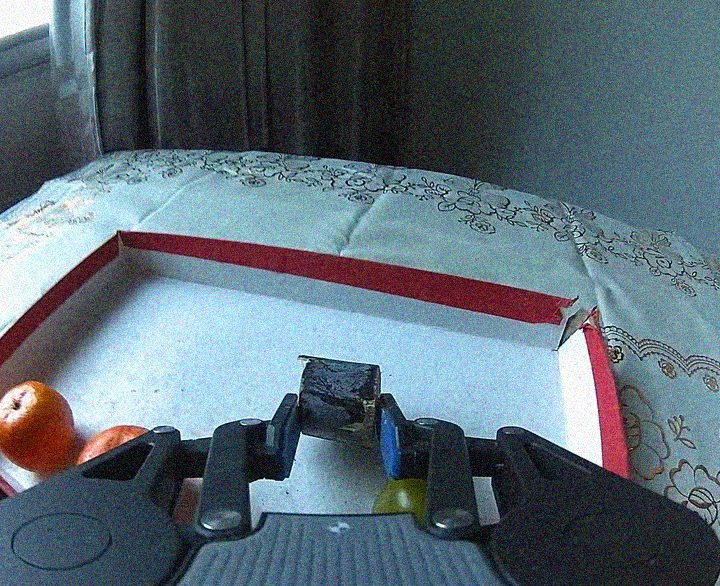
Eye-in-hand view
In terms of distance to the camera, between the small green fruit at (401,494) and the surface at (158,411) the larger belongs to the surface at (158,411).
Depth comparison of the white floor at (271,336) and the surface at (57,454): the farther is the white floor at (271,336).
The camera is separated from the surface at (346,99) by 97.9 centimetres.
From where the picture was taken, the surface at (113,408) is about 16.8 centimetres away.
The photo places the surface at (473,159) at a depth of 103.0 centimetres.
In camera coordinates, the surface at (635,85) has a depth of 65.2 centimetres.
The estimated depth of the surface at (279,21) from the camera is 66.6 centimetres.
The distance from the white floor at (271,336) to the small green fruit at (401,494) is 13.2 centimetres.
